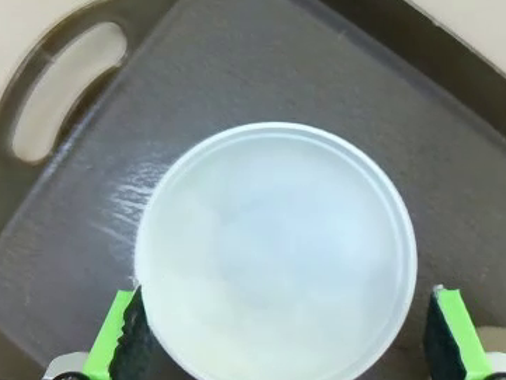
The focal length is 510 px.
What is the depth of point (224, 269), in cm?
22.3
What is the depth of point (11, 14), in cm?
25.6
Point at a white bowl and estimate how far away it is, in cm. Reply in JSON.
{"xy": [278, 247], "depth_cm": 23.1}
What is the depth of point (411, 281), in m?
0.202
